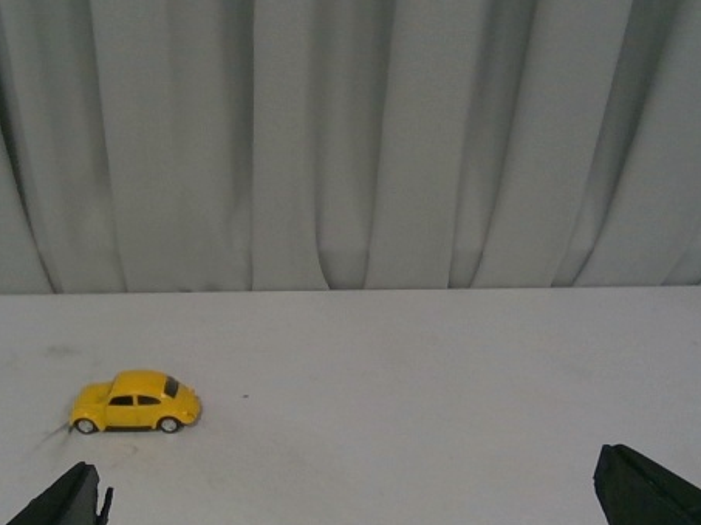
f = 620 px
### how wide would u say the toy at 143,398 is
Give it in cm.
4.8 centimeters

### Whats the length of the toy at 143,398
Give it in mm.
100 millimeters

